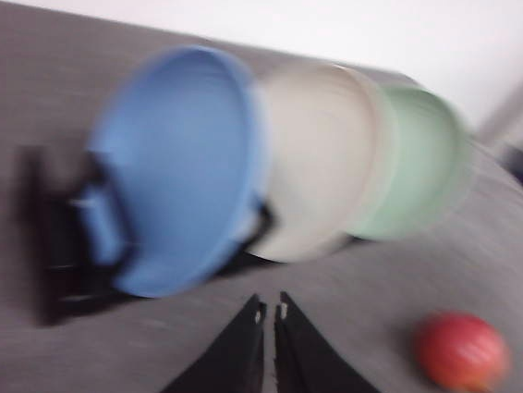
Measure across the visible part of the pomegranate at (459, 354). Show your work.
Actual size ~ 7.9 cm
Endpoints: (441, 387), (480, 318)
Size in pixels = sqrt((480 - 441)**2 + (387 - 318)**2) = 79 px
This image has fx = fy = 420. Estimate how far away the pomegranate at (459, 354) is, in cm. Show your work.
Distance = focal length * actual size / size in pixels = 420 * 7.9 / 79 = 42.0 cm
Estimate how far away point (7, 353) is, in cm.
29.4
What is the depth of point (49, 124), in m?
0.456
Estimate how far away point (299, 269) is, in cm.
46.8
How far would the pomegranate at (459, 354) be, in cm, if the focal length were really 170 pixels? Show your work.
Distance = focal length * actual size / size in pixels = 170 * 7.9 / 79 = 17.0 cm
